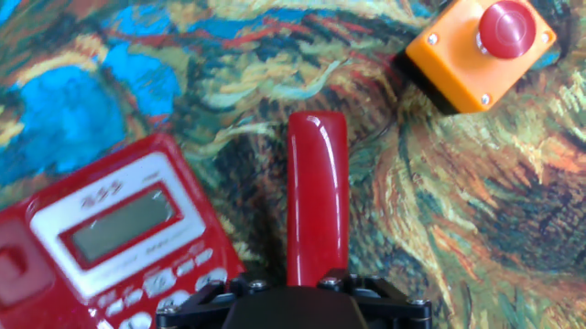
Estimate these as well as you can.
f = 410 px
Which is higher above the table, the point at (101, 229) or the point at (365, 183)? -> the point at (101, 229)
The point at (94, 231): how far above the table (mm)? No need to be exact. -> 57 mm
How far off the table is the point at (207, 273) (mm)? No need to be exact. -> 42 mm
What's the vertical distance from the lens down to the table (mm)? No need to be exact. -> 344 mm
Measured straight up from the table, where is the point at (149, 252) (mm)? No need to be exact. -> 51 mm
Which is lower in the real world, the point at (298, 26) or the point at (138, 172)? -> the point at (298, 26)
